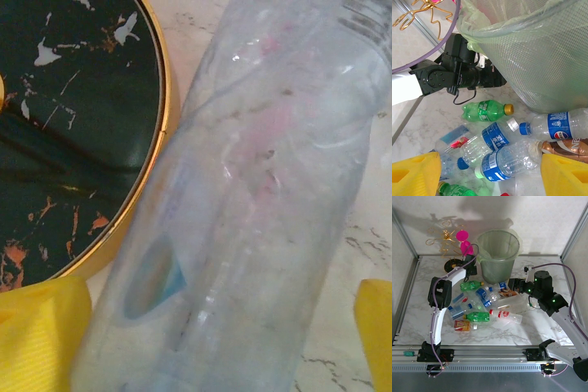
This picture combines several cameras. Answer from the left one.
<question>How far ahead of your fingertips is the black gold-rimmed disc @ <42, 123>, counting only the way the gripper faces?</question>
<answer>39 millimeters.</answer>
<question>As seen by the hand camera, should the hand move up or down to line up on the black gold-rimmed disc @ <42, 123>?</question>
<answer>Up.</answer>
<question>How far should you strafe to line up with the black gold-rimmed disc @ <42, 123>?</question>
<answer>Left by 64 millimeters.</answer>
